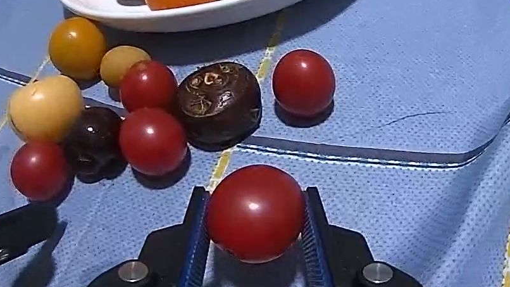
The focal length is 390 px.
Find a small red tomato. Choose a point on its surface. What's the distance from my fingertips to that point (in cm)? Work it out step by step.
Where the fingertips would meet: pixel (260, 207), depth: about 12.9 cm
Small red tomato: pixel (255, 210), depth: about 10.3 cm
Ahead = object depth - fingertip depth = 10.3 - 12.9 = -2.6 cm
Right of the fingertips: about -0.1 cm
Down from the fingertips: about -0.7 cm
Straight-line distance = sqrt(ahead^2 + right^2 + down^2) = sqrt((-2.6)^2 + (-0.1)^2 + (-0.7)^2) = 2.7 cm
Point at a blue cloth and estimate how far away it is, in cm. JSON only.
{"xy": [421, 159], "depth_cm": 16.0}
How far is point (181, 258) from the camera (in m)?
0.083
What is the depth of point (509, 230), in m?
0.126
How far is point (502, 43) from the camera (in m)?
0.195
